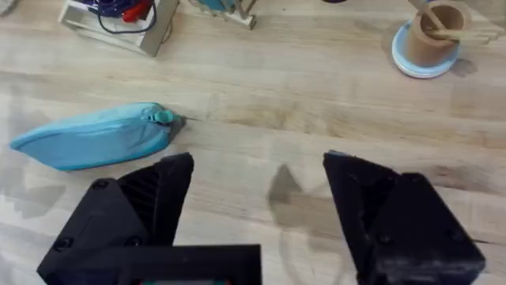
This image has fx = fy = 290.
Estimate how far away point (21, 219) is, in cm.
50.0
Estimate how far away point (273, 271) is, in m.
0.390
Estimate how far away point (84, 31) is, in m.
0.532
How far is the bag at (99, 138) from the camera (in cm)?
43.0
